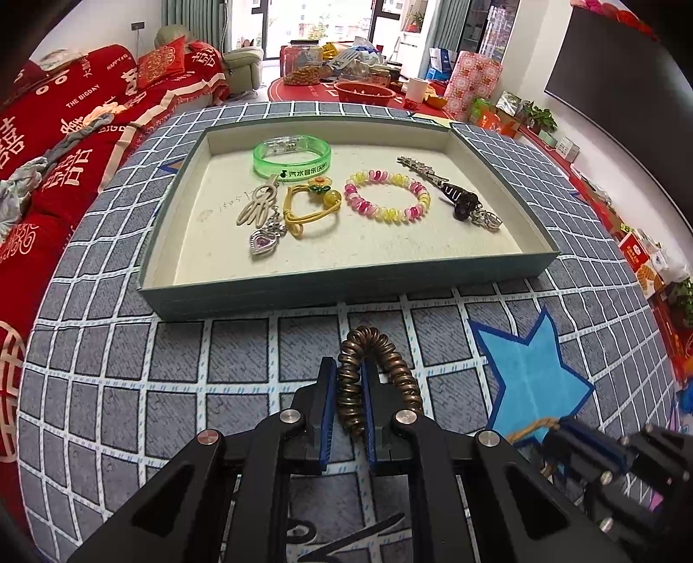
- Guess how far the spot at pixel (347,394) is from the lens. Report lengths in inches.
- 4.6 in
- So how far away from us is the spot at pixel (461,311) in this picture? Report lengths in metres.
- 0.163 m
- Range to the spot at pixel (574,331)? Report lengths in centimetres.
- 16.7 cm
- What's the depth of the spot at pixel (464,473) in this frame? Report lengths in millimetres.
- 63 mm
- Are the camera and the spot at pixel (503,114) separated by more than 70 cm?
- Yes
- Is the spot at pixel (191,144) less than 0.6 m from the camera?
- Yes
